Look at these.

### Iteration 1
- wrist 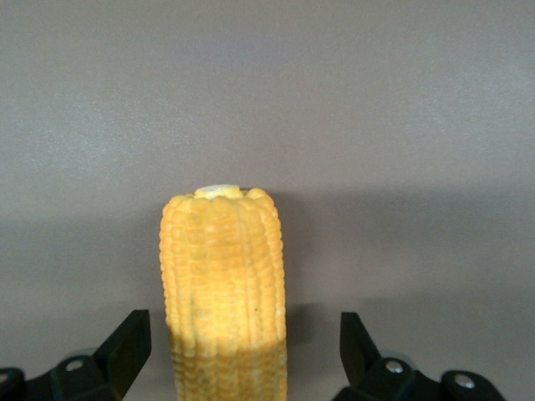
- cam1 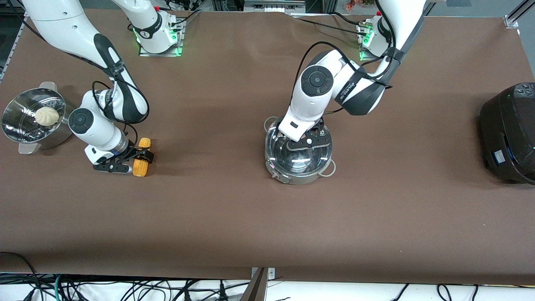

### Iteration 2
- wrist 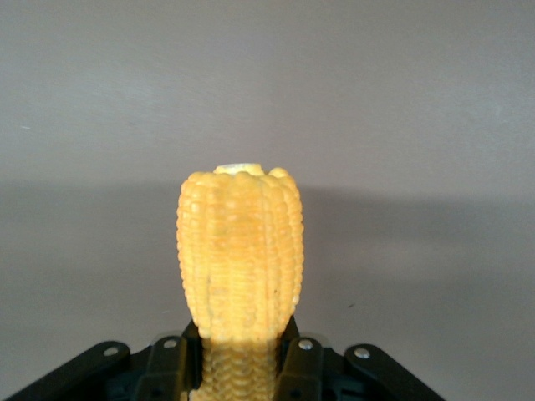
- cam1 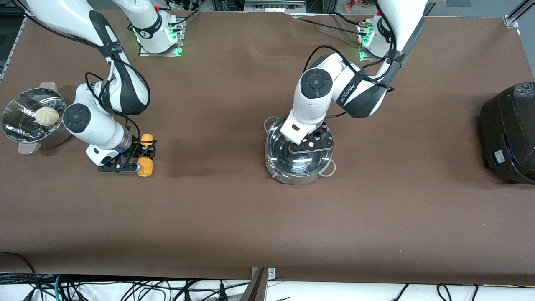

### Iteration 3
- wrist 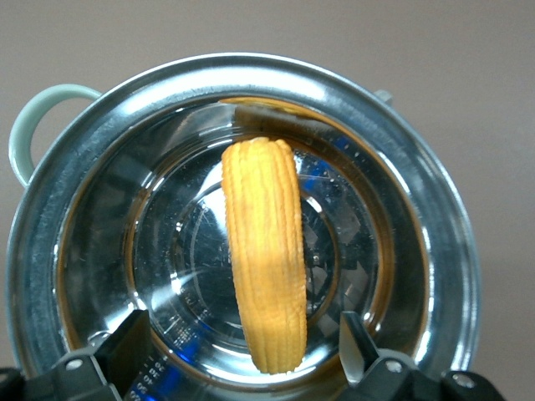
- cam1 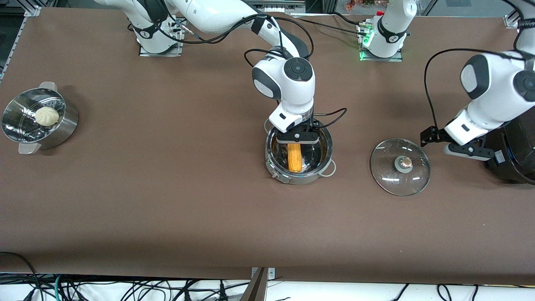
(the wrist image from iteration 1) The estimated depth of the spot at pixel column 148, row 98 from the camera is 6.1 in.
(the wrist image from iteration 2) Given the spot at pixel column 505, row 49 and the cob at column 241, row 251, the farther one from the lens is the spot at pixel column 505, row 49.
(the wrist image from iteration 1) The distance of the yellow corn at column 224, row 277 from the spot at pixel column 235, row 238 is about 0.6 in.
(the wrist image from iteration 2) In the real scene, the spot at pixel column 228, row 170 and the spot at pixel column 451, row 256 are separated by 7.7 in, point to point.
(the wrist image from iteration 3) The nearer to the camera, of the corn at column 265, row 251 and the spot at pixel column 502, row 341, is the corn at column 265, row 251.
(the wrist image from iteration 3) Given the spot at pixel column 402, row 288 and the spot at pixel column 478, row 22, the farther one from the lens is the spot at pixel column 478, row 22.
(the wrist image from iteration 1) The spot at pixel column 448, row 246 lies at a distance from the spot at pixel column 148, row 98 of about 6.4 in.
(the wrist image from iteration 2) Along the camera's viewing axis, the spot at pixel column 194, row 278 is 4.7 in out.
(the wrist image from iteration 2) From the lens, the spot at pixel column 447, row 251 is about 9.4 in away.
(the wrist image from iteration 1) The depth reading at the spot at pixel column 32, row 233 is 6.3 in.
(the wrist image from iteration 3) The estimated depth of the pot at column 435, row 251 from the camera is 6.3 in.
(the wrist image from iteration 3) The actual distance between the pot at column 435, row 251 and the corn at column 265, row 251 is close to 3.4 in.
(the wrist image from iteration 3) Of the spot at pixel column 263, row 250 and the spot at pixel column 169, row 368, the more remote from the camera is the spot at pixel column 169, row 368.
